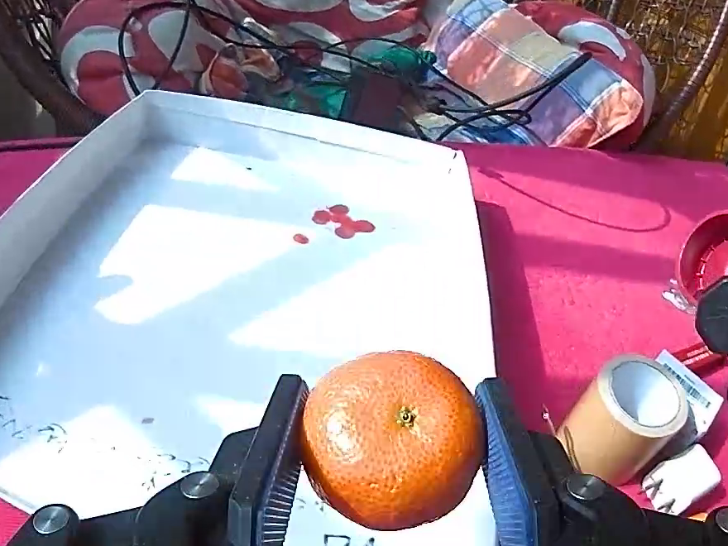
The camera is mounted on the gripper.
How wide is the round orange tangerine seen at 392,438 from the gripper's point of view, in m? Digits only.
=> 0.038
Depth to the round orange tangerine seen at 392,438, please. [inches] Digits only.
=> 3.7
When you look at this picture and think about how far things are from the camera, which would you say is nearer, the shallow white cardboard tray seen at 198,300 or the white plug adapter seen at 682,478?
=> white plug adapter
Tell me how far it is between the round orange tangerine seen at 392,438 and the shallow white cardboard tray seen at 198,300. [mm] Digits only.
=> 187
